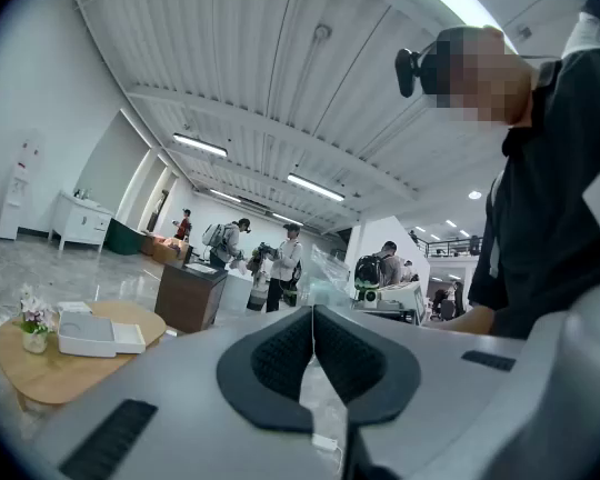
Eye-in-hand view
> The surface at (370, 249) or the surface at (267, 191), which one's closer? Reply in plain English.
From the camera's viewpoint, the closer of the surface at (267, 191) and the surface at (370, 249) is the surface at (370, 249).
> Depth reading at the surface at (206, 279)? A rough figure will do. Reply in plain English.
The depth at the surface at (206, 279) is 1.4 m.
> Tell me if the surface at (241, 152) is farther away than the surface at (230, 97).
yes
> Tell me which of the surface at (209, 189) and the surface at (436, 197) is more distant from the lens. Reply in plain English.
Of the pair the surface at (209, 189) and the surface at (436, 197), the one farther out is the surface at (209, 189).
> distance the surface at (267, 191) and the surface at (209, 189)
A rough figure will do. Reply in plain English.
The direct distance between the surface at (267, 191) and the surface at (209, 189) works out to 2.1 m.
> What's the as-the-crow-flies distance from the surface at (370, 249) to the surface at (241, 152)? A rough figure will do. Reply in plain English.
The surface at (241, 152) lies at a distance from the surface at (370, 249) of about 4.0 m.
